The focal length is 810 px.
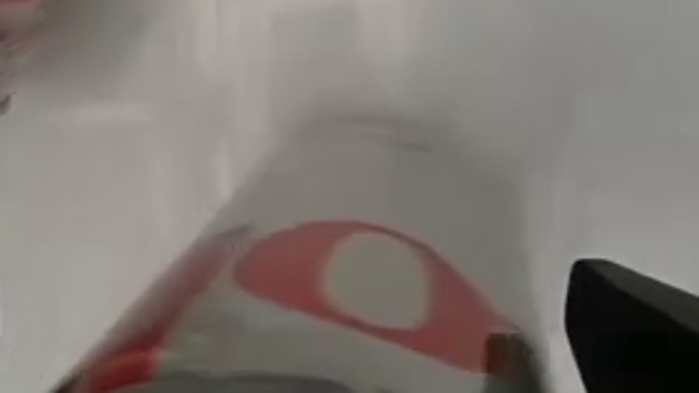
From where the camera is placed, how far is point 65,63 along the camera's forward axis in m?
0.184

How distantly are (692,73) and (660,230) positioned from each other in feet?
0.105

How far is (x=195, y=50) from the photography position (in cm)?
17.9

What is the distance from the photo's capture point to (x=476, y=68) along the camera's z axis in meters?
0.172

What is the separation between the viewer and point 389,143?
179 mm

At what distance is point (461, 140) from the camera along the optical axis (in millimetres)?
177

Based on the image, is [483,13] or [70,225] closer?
[483,13]

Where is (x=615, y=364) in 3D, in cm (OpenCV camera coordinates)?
(3.0, 1.9, 10.2)

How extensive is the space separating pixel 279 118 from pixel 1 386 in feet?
0.368

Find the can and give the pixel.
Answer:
(317, 369)

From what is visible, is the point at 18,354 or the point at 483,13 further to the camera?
the point at 18,354

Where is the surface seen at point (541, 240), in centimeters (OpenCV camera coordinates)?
(3.9, 0.9, 18.1)

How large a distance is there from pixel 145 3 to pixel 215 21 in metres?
0.017

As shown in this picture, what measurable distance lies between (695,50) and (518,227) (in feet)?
0.157

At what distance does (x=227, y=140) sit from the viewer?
0.184 m

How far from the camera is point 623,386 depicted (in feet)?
0.333

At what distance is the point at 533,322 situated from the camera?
186 millimetres

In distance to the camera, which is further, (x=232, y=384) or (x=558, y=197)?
(x=558, y=197)
